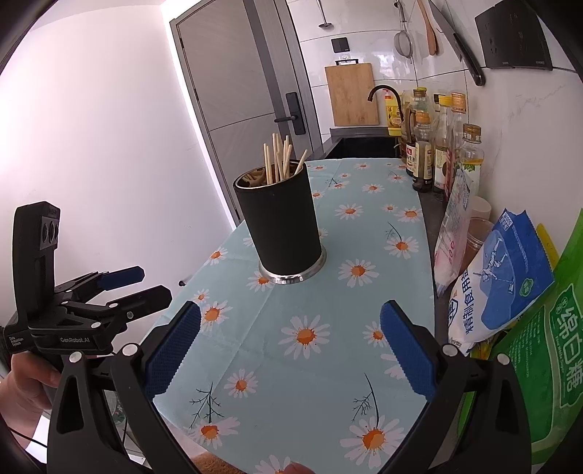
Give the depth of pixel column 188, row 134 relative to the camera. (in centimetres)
Estimated at 146.7 centimetres.
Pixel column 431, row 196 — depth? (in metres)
Around 0.455 metres.
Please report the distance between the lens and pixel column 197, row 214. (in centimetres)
About 167.6 centimetres from the camera.
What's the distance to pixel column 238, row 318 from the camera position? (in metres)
0.311 metres, roughly.
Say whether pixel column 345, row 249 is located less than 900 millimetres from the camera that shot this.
Yes
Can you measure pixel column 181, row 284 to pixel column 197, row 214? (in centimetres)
My estimate is 56.6 centimetres.
